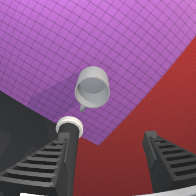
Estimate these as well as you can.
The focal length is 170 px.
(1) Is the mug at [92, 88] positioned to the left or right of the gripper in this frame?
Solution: Left.
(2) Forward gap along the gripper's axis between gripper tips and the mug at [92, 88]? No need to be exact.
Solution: About 0.34 metres.
